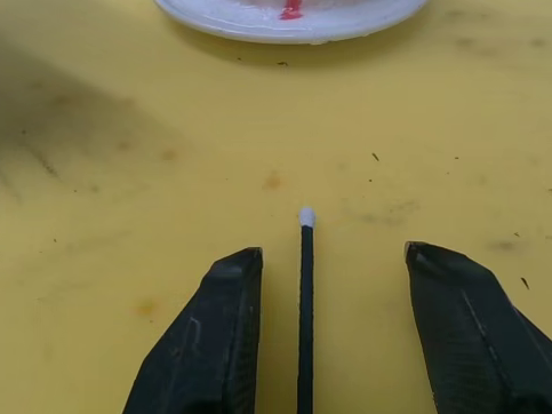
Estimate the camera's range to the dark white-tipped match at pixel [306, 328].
Approximately 3.8 in
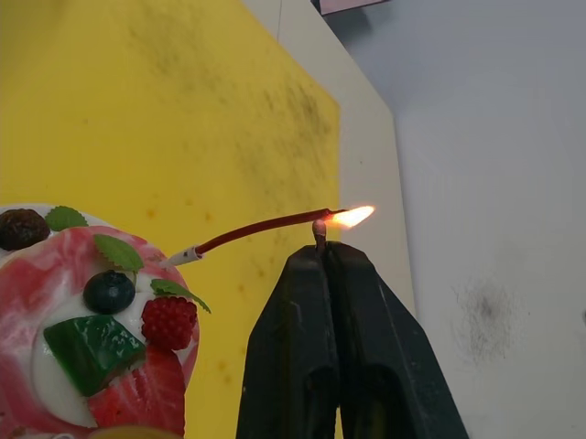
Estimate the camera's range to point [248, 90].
Approximately 14.0 in
